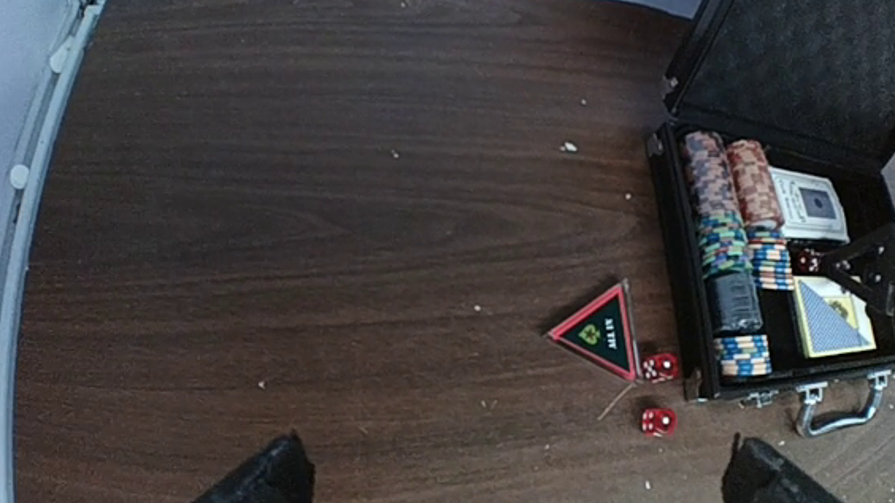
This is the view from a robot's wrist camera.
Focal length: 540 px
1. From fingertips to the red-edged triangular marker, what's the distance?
9.2 inches
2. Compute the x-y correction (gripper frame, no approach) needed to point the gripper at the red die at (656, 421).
3.3 inches right / 6.4 inches down
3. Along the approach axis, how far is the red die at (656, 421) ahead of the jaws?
6.1 inches
